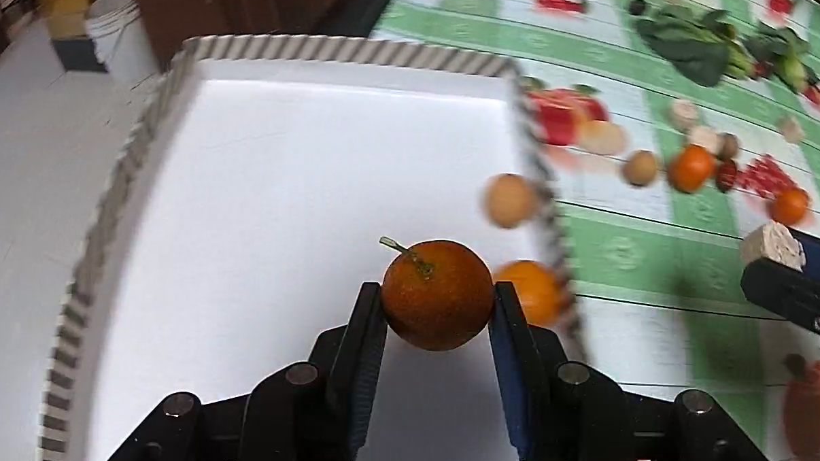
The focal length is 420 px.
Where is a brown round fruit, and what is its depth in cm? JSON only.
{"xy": [510, 199], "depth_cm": 21.2}
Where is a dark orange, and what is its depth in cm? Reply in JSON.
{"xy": [438, 294], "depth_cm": 10.2}
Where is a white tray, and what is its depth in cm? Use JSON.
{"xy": [292, 174], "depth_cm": 22.4}
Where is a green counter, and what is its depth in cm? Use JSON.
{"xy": [645, 243], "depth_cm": 22.8}
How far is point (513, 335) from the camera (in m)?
0.093
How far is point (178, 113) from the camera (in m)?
0.223
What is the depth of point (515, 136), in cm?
26.1
